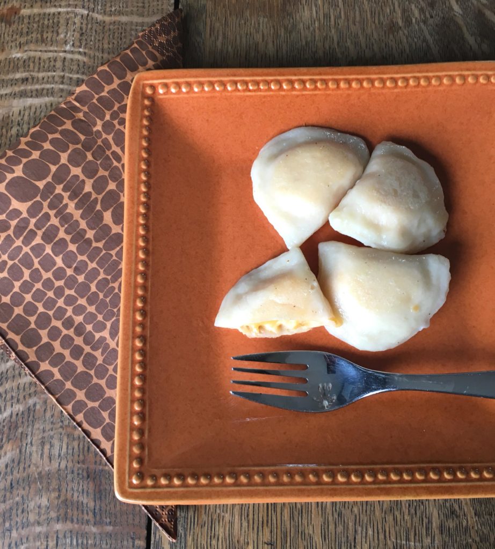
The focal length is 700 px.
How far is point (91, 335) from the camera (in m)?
0.381
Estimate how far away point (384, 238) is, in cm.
36.3
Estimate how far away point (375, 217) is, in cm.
36.0
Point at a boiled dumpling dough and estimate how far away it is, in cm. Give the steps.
Location: (380, 294)
Opposite edges: (321, 288), (444, 298)
Size in the image = √((444 − 321)² + (298 − 288)²) = 123 px
Physical size ≈ 6.3 cm
Depth = focal length × physical size / size in the image = 700 × 6.3 / 123 = 35.9 cm
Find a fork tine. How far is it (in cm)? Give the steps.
Location: (275, 400)
Opposite edges: (230, 393), (310, 410)
Size in the image = √((310 − 230)² + (410 − 393)²) = 82 px
Physical size ≈ 4.1 cm
Depth = focal length × physical size / size in the image = 700 × 4.1 / 82 = 35.0 cm
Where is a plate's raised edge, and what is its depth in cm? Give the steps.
Location: (133, 295)
Opposite edges: (124, 496), (137, 78)
Size in the image = √((137 − 124)² + (496 − 78)²) = 418 px
Physical size ≈ 21.4 cm
Depth = focal length × physical size / size in the image = 700 × 21.4 / 418 = 35.8 cm
